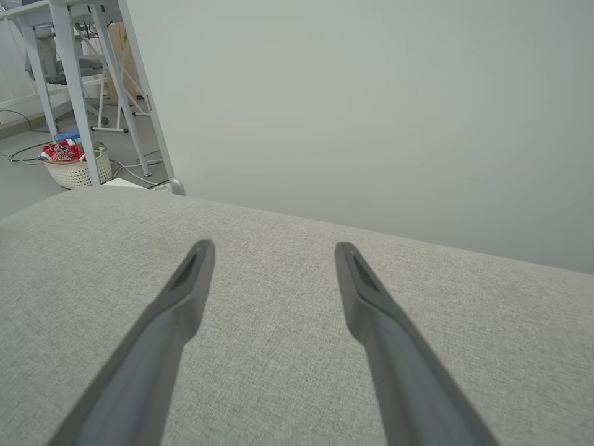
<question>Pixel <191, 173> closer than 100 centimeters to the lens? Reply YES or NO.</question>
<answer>YES.</answer>
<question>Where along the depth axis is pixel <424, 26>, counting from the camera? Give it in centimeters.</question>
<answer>39.9 centimeters.</answer>
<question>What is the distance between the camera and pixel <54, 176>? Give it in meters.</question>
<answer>1.310 meters.</answer>
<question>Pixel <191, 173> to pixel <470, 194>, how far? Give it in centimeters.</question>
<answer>59.4 centimeters.</answer>
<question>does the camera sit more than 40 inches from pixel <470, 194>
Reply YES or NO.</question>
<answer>NO.</answer>
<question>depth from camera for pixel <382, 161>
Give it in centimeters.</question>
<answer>52.0 centimeters.</answer>
